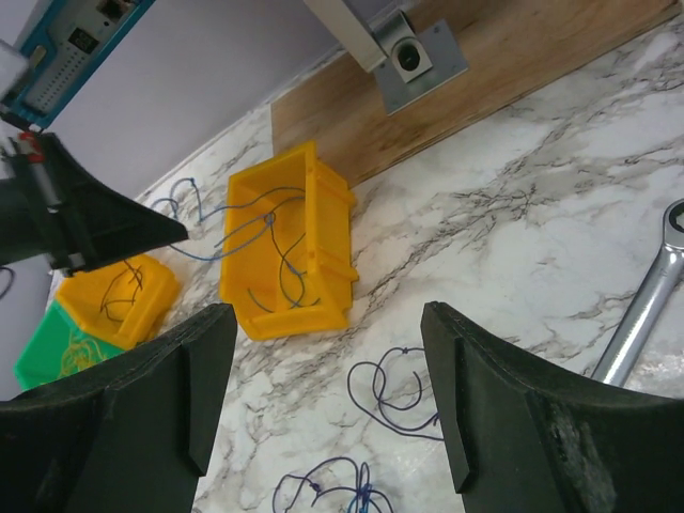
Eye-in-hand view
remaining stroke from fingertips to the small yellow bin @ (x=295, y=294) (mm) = 190
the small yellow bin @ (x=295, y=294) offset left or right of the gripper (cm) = 4.7 to the left
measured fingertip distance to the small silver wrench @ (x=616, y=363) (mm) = 236
